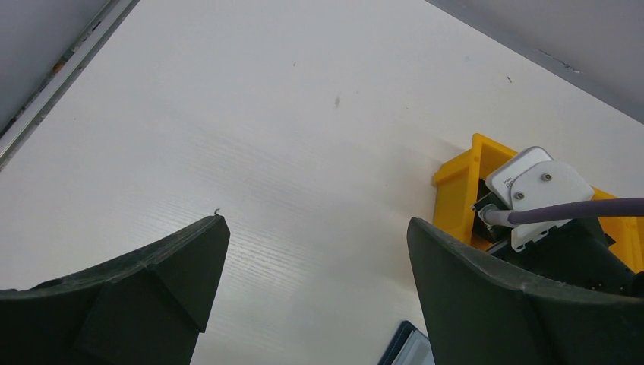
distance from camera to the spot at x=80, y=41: 14 inches
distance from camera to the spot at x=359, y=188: 16 inches
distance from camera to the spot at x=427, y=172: 17 inches
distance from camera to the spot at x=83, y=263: 11 inches
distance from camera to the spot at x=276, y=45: 17 inches
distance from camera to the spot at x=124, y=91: 14 inches
